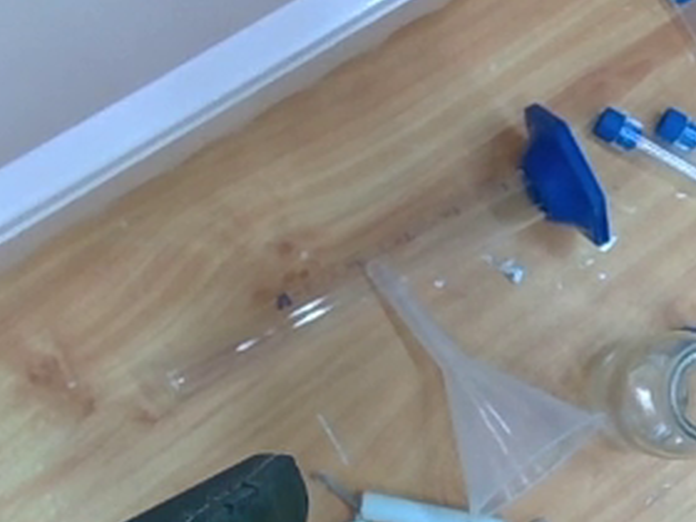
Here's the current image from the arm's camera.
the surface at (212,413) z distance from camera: 40.8 cm
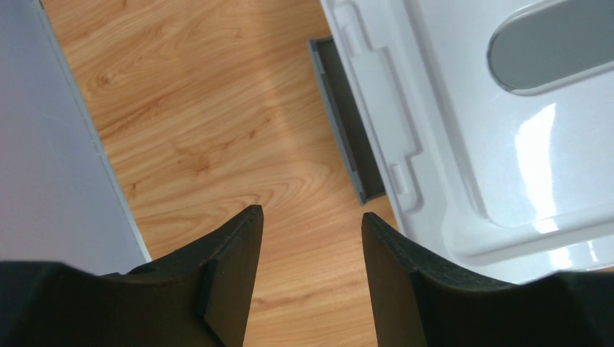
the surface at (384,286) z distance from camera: 10.1 cm
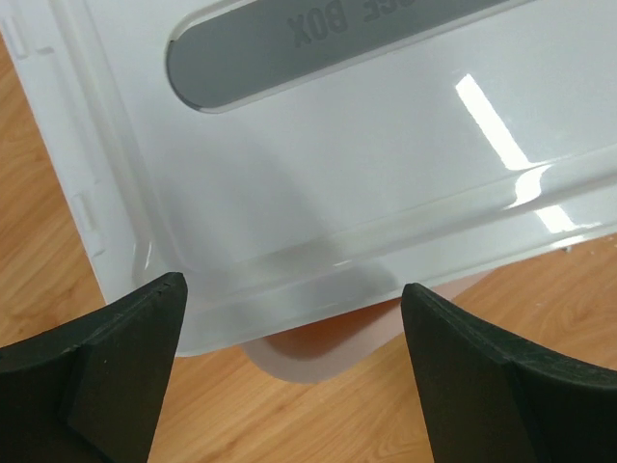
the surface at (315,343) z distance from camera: 18.6 cm
